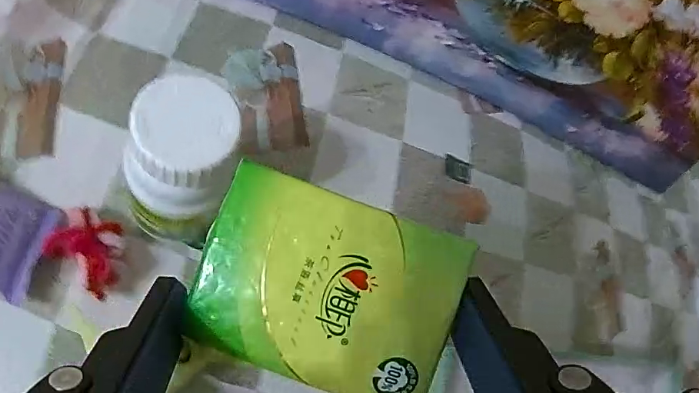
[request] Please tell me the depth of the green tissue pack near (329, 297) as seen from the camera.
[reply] I'd estimate 105 mm.
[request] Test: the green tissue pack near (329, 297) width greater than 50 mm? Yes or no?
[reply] yes
